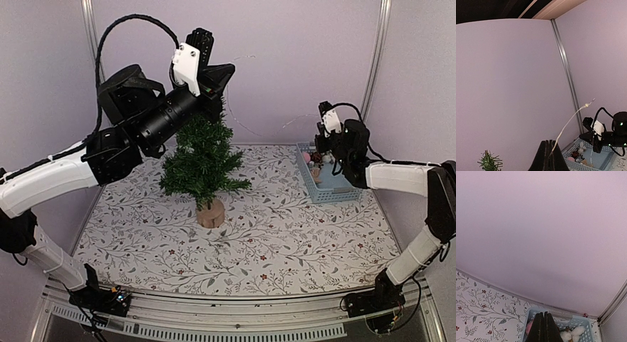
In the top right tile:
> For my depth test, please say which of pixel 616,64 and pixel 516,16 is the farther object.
pixel 516,16
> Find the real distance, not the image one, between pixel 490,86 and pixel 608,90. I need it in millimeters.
668
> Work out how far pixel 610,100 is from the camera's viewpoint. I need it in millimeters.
668
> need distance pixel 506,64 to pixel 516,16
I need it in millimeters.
2916
